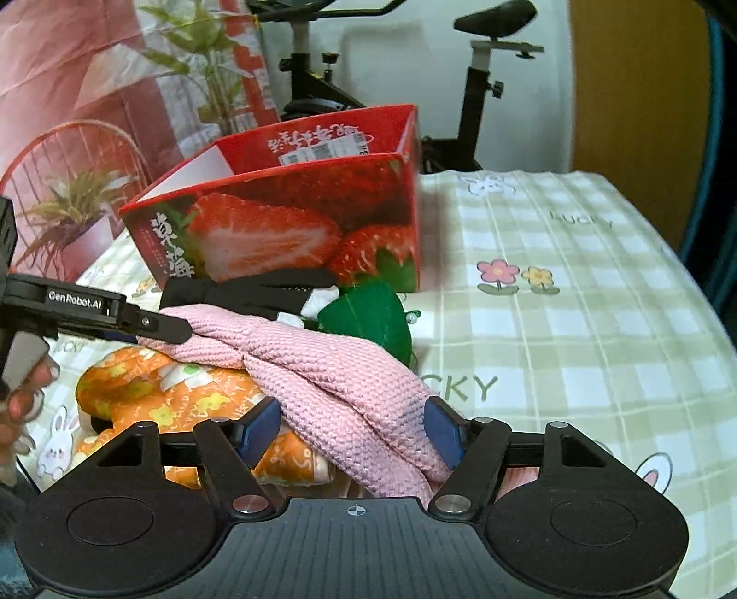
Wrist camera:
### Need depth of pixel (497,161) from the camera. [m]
1.117 meters

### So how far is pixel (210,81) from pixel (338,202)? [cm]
82.8 centimeters

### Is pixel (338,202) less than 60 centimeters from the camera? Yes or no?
Yes

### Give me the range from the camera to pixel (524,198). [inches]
15.8 inches

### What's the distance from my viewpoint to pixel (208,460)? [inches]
2.8 inches

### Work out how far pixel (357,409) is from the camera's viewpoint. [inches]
5.5 inches

